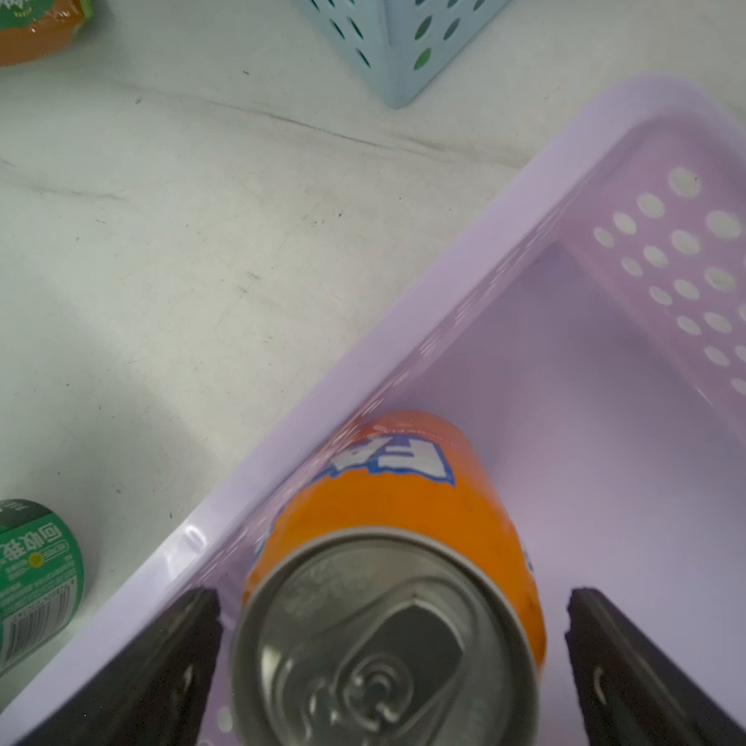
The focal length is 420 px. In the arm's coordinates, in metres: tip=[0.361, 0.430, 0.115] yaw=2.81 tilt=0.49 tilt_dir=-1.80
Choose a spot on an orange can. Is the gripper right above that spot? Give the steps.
Orange can: at (394, 607)
Where the gripper would land: (395, 611)
Error right in the image ≈ 0.001 m
Error up in the image ≈ 0.013 m
Image right, in the arm's axes = (cos(yaw), sin(yaw)) = (cos(2.81), sin(2.81)) = (-0.946, 0.326)
Image up, in the arm's axes = (-sin(yaw), cos(yaw)) = (-0.326, -0.946)
Move = error right × image right + error up × image up = 0.001 × (-0.946, 0.326) + 0.013 × (-0.326, -0.946) = (-0.005, -0.012) m
Goal = tip + move = (0.361, 0.430) + (-0.005, -0.012) = (0.356, 0.418) m
Length of the move = √((-0.005)² + (-0.012)²) = 0.013 m
Lined up (within 0.02 m)? 0.013 < 0.02, so yes
